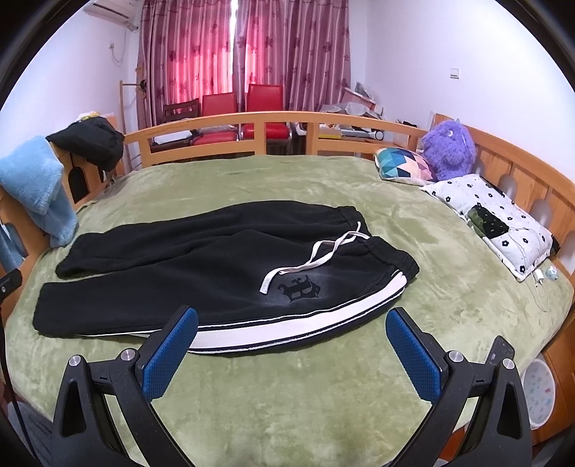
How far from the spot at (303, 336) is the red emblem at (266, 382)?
can't see any red emblem

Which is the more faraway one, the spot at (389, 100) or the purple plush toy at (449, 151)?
the spot at (389, 100)

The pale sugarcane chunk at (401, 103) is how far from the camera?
can't see any pale sugarcane chunk

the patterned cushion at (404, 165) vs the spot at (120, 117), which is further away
the spot at (120, 117)

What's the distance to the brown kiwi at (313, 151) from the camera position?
no brown kiwi visible

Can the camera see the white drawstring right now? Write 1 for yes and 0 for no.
1

